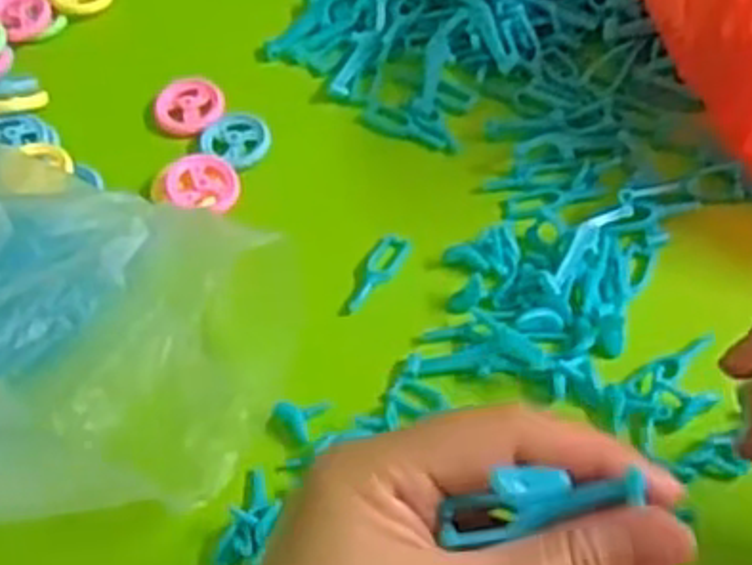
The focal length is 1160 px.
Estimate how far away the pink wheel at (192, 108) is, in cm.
49.5
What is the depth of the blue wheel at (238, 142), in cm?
48.4
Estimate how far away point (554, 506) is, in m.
0.27
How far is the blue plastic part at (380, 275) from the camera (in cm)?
44.6
